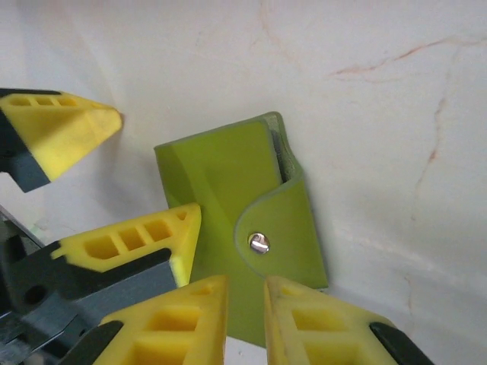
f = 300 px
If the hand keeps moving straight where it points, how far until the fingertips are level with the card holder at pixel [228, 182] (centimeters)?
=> That'd be 5.1 centimeters.
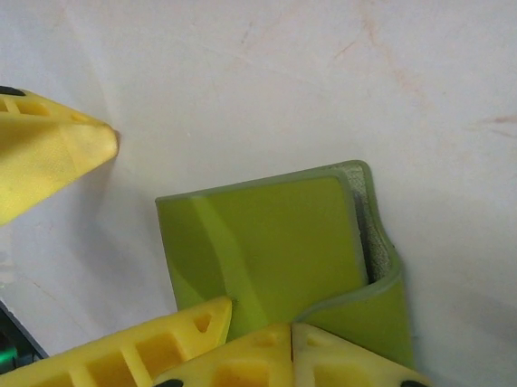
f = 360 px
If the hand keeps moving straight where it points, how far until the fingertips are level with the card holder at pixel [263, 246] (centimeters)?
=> That'd be 1.6 centimeters.
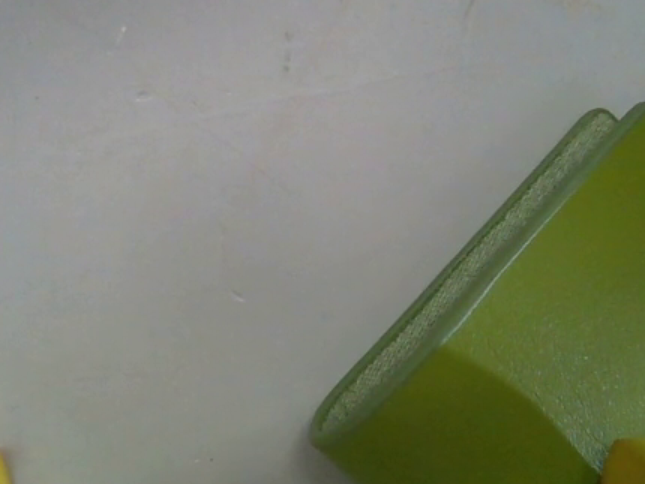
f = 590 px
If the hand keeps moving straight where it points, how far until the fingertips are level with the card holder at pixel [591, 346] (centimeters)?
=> That'd be 0.6 centimeters.
